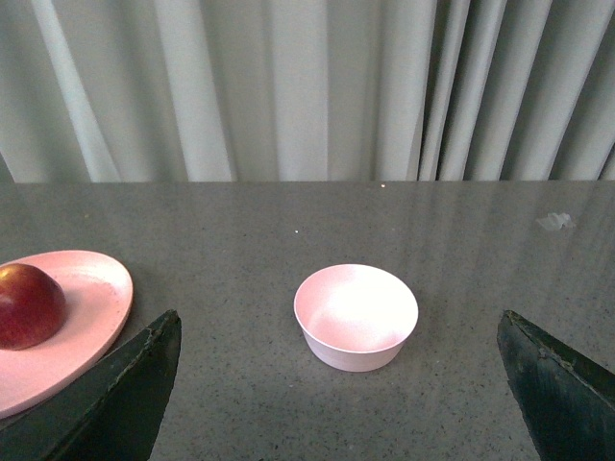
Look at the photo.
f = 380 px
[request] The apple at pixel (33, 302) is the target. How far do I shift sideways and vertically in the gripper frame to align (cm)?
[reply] It's 27.9 cm to the left and 17.4 cm down.
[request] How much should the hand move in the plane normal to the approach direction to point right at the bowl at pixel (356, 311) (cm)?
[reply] To line the gripper up with the bowl at pixel (356, 311) in its own frame, it should move 4.6 cm to the right and 22.2 cm down.
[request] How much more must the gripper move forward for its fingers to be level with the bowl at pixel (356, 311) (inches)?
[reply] About 10.1 in.
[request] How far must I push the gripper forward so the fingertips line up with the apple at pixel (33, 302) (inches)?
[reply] The apple at pixel (33, 302) is 8.4 in ahead.
